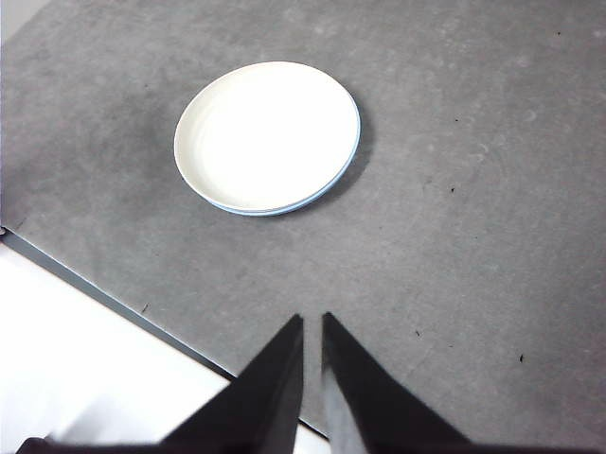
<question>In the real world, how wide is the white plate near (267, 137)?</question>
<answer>19.6 cm</answer>
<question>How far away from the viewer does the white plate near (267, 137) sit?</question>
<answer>49.1 cm</answer>
